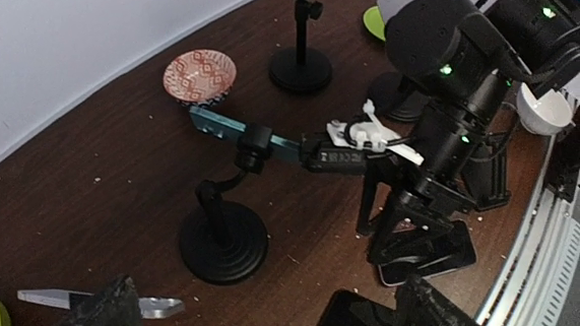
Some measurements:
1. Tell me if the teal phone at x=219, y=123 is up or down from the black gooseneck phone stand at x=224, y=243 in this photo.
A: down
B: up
B
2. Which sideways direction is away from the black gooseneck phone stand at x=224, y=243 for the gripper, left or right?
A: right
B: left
A
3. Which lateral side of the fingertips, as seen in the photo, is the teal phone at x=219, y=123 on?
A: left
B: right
A
